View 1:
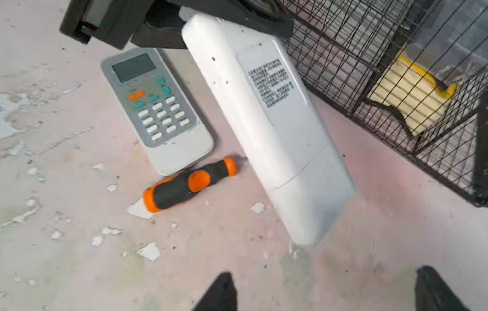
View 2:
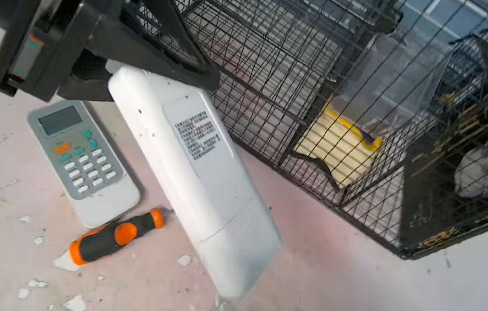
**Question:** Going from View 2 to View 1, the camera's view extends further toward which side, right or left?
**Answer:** Left

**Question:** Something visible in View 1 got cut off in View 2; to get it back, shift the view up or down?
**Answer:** Down

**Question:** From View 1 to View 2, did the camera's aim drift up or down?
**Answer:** Up

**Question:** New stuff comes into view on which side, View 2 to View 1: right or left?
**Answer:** Left

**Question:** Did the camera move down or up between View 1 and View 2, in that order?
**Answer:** Up

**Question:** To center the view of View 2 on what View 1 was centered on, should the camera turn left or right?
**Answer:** Left

